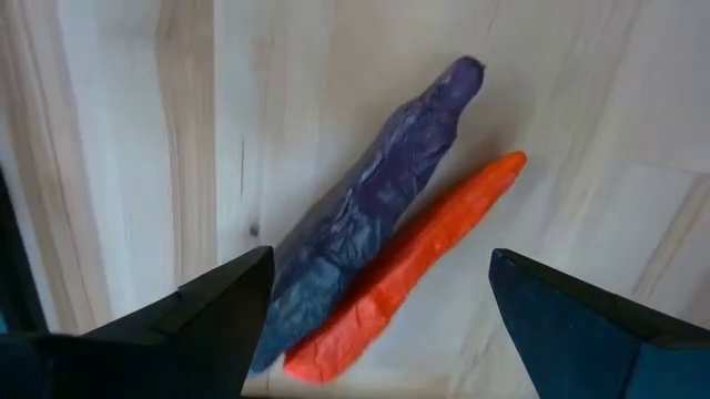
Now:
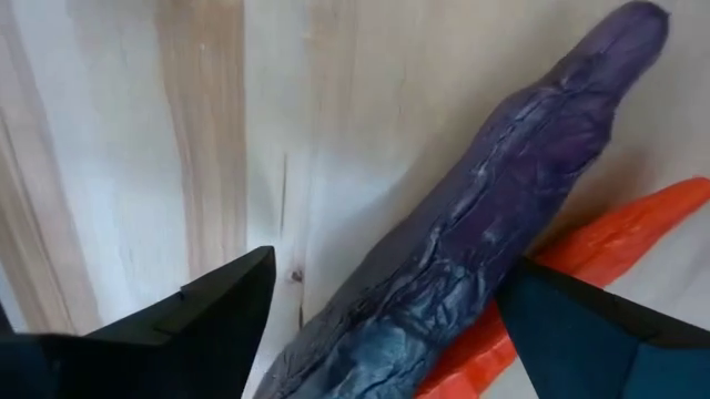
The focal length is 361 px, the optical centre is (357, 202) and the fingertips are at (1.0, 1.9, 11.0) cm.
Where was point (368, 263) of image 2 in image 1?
[303, 217]
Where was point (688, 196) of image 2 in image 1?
[511, 166]
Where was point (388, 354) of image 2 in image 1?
[314, 277]
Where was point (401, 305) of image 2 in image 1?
[323, 241]
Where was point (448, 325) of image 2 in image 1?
[356, 256]
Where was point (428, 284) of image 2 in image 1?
[343, 227]
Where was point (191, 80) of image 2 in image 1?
[178, 88]
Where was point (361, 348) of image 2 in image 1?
[295, 273]
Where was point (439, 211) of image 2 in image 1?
[353, 178]
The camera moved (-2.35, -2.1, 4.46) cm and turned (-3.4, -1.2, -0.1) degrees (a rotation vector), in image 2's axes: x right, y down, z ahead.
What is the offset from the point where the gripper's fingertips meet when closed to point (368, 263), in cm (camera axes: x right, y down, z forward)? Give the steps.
Match in image 1: (303, 217)
Lens distortion: small
With the camera's turn undone = (303, 217) rotated by (3.4, 1.2, 0.1) degrees = (311, 195)
Disparity in y = 195 − 263 = -68 px
Pixels from centre = 195 − 202 = -7 px
Depth = (focal length × move down − pixels from centre × move ahead) / disparity = (361 × (-2.1) − (-7) × 4.46) / (-68) = (-758.1 − (-31.22)) / (-68) = -726.88 / (-68) = 10.7 cm
Right of the camera = (x − centre x) × depth / focal length = (368 − 357) × 10.7 / 361 = 0.3 cm
Down from the camera = (y − centre y) × depth / focal length = (263 − 202) × 10.7 / 361 = 1.8 cm
From the fingertips = (right, down, depth) − fingertips = (0.3, 1.8, 10.7) − (1.0, 1.9, 11.0) = (-0.7, -0.1, -0.3) cm
Between the fingers? yes
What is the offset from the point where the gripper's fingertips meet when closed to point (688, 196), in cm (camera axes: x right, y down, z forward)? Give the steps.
Match in image 1: (511, 166)
Lens distortion: small
With the camera's turn undone = (511, 166) rotated by (3.4, 1.2, 0.1) degrees = (521, 144)
Disparity in x = 521 − 688 = -167 px
Pixels from centre = 521 − 357 = 164 px
Depth = (focal length × move right − pixels from centre × move ahead) / disparity = (361 × (-2.35) − 164 × 4.46) / (-167) = (-848.35 − 731.44) / (-167) = -1579.79 / (-167) = 9.5 cm
Right of the camera = (x − centre x) × depth / focal length = (688 − 357) × 9.5 / 361 = 8.7 cm
Down from the camera = (y − centre y) × depth / focal length = (196 − 202) × 9.5 / 361 = -0.2 cm
From the fingertips = (right, down, depth) − fingertips = (8.7, -0.2, 9.5) − (1.0, 1.9, 11.0) = (7.7, -2.1, -1.5) cm
Between the fingers? no
